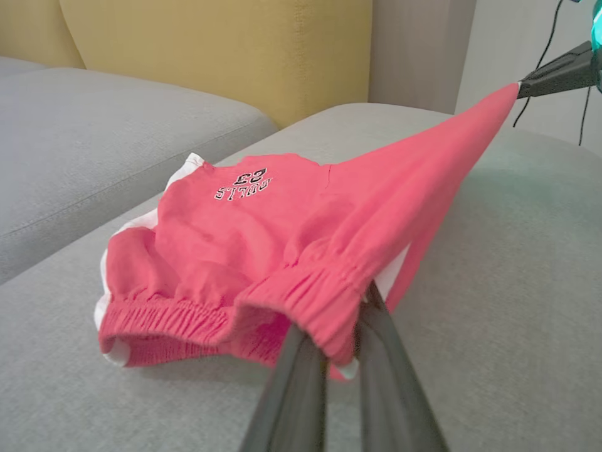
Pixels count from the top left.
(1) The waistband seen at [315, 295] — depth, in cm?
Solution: ~8.5 centimeters
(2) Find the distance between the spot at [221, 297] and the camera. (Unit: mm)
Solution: ~182 millimeters
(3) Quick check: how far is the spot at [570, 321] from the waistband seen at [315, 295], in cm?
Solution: ~23.7 centimeters
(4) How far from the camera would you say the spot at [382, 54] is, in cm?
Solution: ~83.2 centimeters
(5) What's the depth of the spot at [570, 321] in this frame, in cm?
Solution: ~20.1 centimeters
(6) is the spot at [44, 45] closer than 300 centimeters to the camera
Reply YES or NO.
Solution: YES
